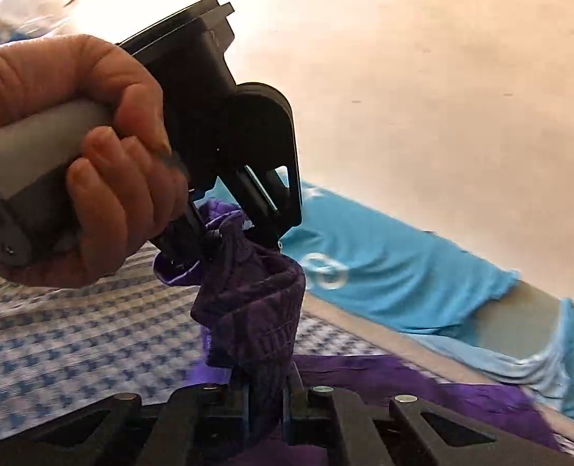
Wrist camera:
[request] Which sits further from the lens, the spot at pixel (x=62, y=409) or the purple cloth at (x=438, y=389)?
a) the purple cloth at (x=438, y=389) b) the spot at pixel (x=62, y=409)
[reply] a
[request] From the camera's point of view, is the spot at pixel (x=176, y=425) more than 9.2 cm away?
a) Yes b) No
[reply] b
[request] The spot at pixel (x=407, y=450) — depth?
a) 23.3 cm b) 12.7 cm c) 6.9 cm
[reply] c
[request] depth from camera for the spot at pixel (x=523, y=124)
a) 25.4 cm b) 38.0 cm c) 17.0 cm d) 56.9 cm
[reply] d
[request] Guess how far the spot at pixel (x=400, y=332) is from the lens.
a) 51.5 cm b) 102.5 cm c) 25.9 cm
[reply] a
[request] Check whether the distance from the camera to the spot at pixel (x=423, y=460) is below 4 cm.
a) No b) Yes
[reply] a
